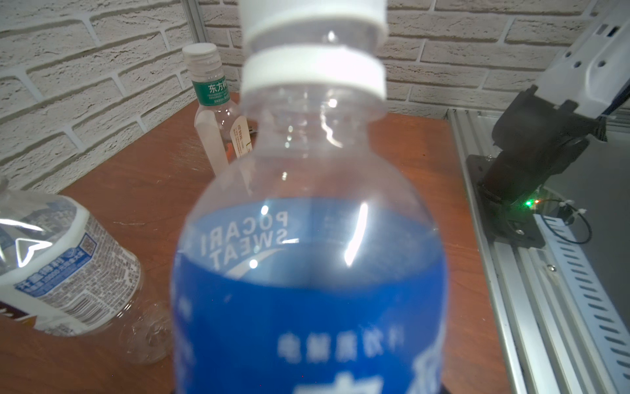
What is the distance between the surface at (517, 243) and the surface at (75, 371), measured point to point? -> 561 millimetres
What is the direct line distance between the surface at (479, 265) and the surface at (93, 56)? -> 779 millimetres
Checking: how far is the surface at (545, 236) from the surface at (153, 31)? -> 899 millimetres
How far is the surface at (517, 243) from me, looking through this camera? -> 317 millimetres
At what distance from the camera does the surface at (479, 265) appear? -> 300 millimetres
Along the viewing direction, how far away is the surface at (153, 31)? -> 555 millimetres
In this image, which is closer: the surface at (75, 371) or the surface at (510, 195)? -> the surface at (75, 371)
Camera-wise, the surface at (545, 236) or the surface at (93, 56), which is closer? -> the surface at (545, 236)
